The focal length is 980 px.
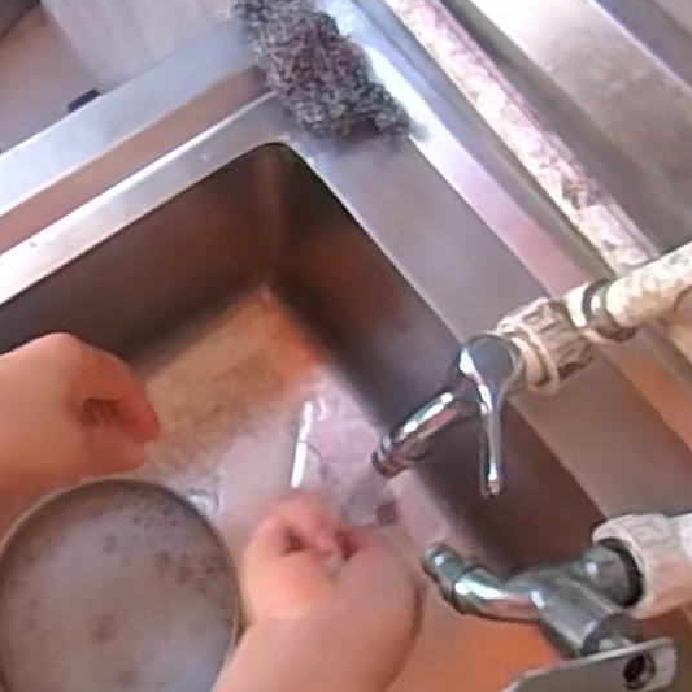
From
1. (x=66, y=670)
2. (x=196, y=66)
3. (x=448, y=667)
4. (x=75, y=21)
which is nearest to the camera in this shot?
(x=196, y=66)

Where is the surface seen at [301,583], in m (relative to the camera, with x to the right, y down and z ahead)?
(-0.021, 0.098, 0.444)

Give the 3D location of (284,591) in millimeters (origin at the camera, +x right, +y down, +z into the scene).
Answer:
(-28, 101, 442)

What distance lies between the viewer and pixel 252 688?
0.403 metres

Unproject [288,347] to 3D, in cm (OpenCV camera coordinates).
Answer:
(-4.3, -0.1, 73.1)

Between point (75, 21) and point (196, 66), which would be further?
point (75, 21)

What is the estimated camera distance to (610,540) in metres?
0.461

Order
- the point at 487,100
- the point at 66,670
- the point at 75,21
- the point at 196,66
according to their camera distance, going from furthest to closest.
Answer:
the point at 75,21 > the point at 66,670 > the point at 196,66 > the point at 487,100

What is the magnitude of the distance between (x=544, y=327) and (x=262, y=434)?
0.308 m

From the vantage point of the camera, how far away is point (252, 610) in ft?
1.450

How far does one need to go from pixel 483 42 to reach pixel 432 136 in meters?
0.088

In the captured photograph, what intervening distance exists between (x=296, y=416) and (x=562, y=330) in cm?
30.4

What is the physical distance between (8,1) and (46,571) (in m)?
1.022

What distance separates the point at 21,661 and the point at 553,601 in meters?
0.337

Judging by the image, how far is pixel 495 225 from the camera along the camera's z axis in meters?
0.529

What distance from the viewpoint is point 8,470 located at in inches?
16.22

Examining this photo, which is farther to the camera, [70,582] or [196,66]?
[70,582]

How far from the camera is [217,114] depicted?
53.2 cm

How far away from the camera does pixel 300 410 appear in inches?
28.45

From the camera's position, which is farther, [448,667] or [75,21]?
[75,21]

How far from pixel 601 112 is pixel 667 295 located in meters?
0.090

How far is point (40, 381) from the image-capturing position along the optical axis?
0.433m

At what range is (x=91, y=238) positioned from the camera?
1.664 feet
